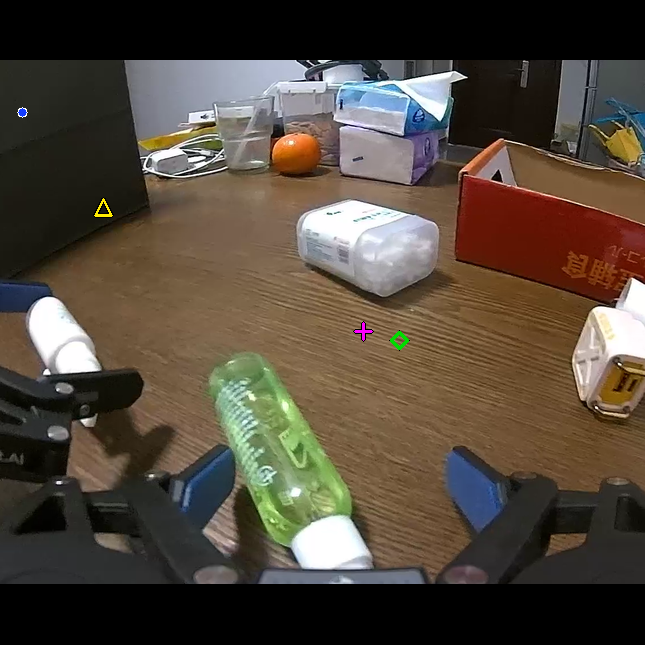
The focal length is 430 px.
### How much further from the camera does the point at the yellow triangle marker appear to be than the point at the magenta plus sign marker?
Around 0.18 m, I think.

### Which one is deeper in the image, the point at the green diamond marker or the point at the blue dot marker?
The point at the blue dot marker sits farther back.

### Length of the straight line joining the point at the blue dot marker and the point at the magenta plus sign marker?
Looks like 0.40 m.

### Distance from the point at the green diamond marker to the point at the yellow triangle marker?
They're about 0.38 m apart.

